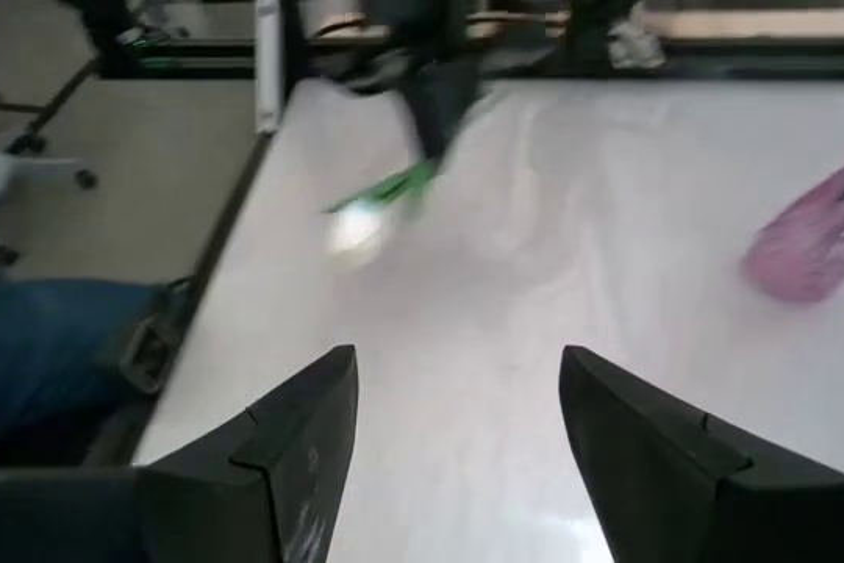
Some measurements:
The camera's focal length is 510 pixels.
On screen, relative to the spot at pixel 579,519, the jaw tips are higher.
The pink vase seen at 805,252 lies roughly 0.39 meters from the fingertips.
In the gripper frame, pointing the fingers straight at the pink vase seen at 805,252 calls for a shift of 0.28 meters to the right and 0.05 meters down.
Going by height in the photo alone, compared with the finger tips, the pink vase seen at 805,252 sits higher.
